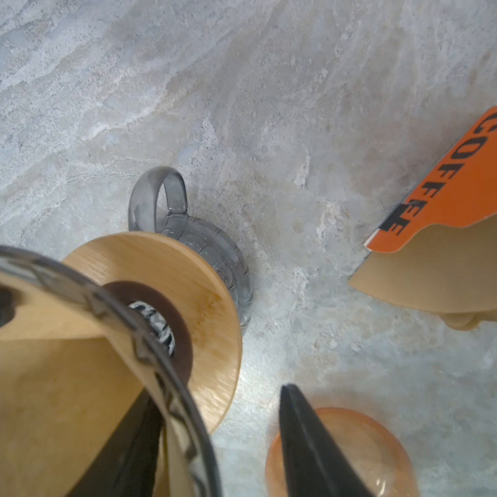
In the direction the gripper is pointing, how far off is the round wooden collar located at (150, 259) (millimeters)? 50 millimeters.
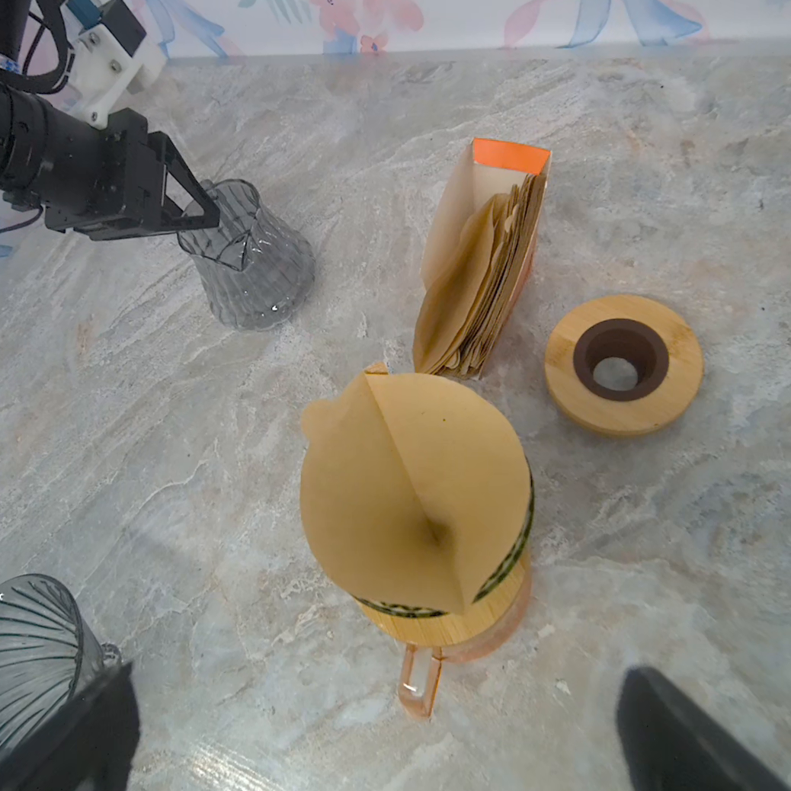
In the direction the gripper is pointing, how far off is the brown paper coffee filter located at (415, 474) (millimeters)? 155 millimeters.
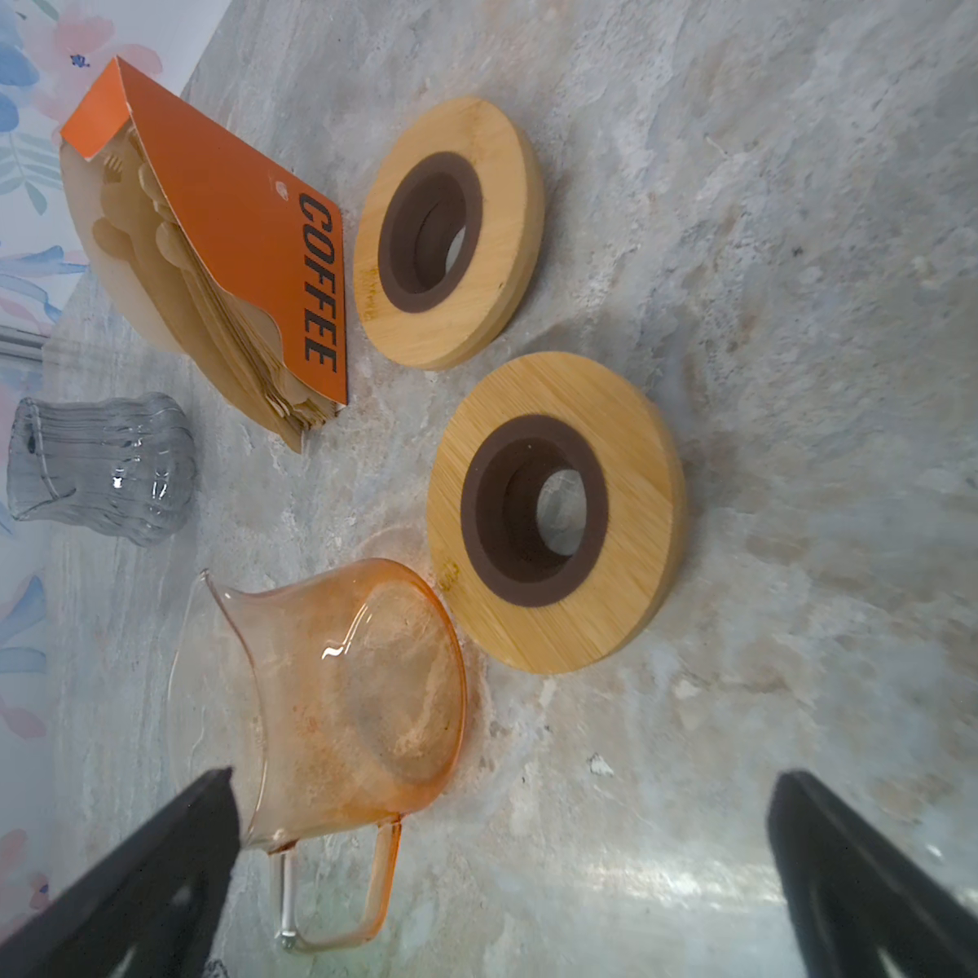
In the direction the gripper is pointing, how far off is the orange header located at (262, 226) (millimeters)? 222 millimeters.
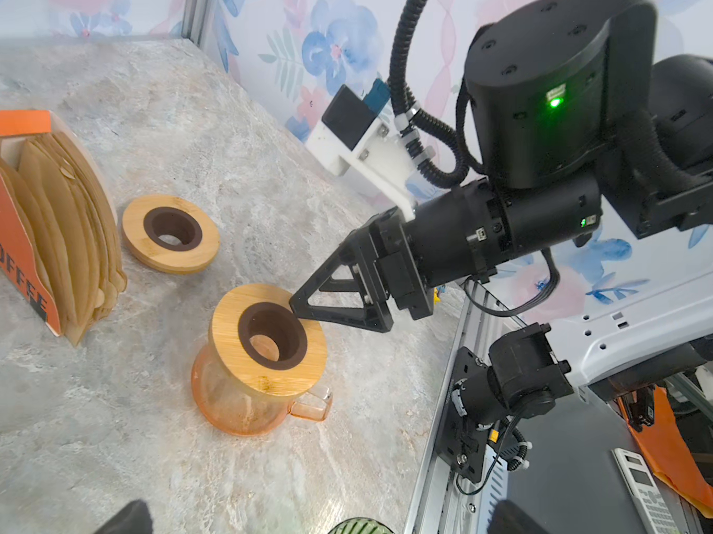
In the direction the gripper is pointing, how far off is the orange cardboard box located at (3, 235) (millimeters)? 217 millimeters.
